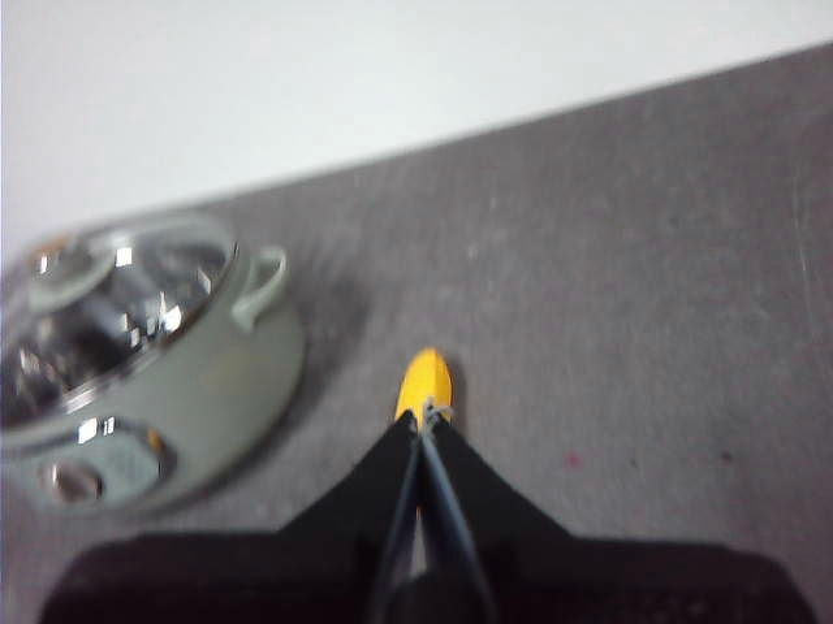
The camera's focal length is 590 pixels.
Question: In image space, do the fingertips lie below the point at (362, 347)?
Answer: yes

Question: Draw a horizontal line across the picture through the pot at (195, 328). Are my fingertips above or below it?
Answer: below

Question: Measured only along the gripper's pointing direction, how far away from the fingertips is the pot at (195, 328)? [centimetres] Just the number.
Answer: 26.1

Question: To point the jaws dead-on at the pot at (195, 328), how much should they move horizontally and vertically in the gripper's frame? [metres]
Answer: 0.156 to the left, 0.083 down

